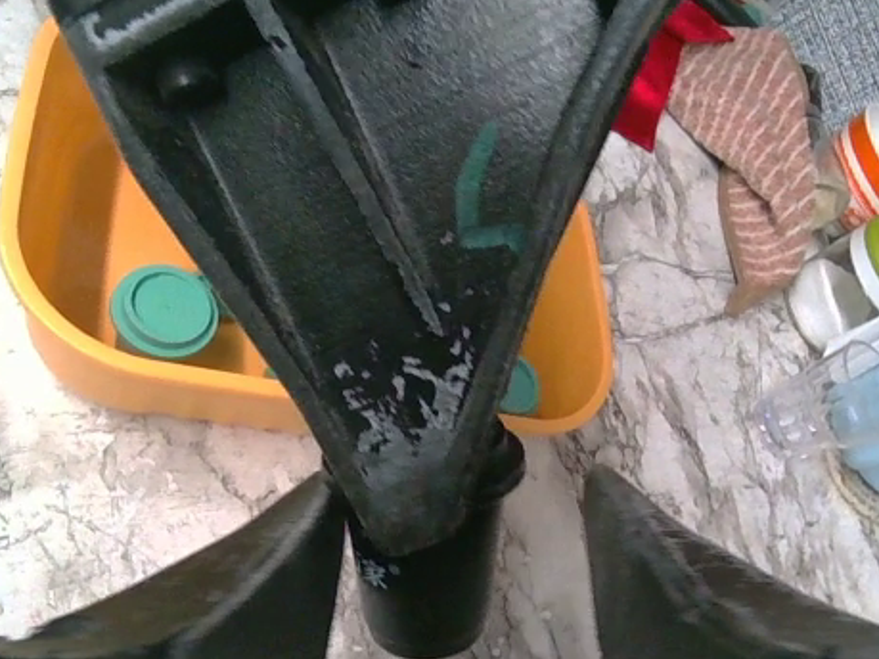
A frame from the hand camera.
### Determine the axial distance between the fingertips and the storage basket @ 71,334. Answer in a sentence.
Only counting the approach direction, the storage basket @ 71,334 is forward of the fingertip plane by 0.077 metres.

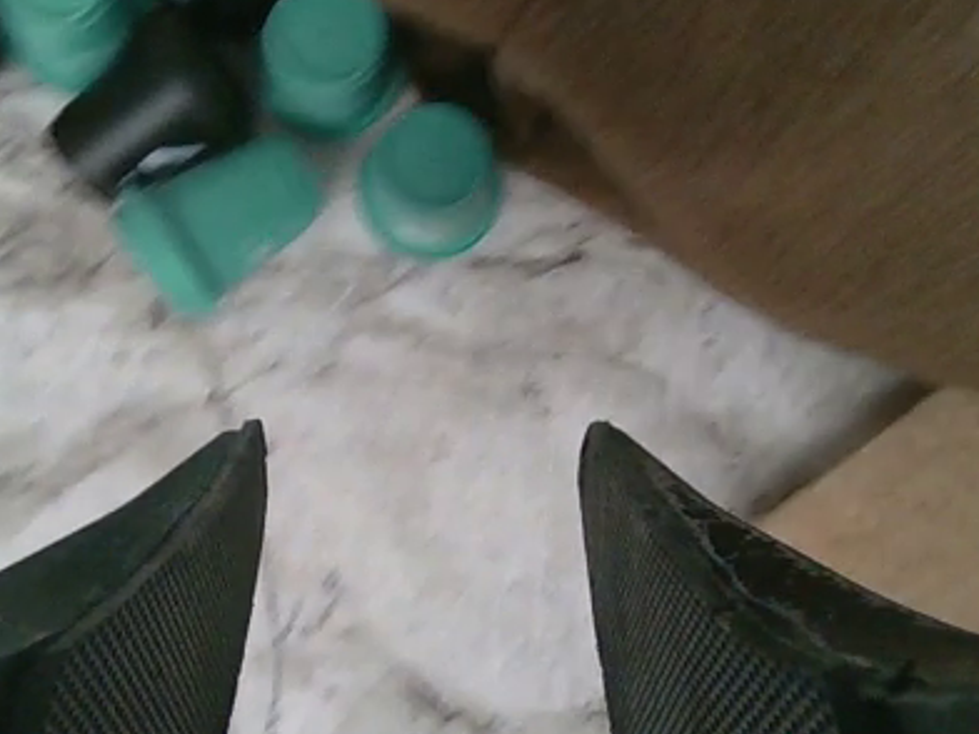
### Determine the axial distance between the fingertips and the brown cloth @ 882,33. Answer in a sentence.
Only counting the approach direction, the brown cloth @ 882,33 is forward of the fingertip plane by 0.055 metres.

